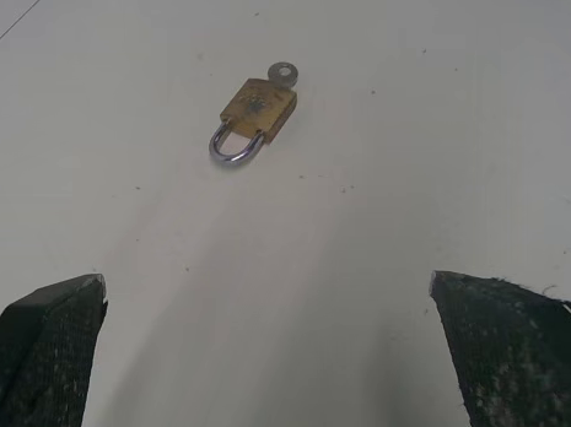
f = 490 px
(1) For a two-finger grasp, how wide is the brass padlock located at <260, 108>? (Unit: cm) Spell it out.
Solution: Two centimetres
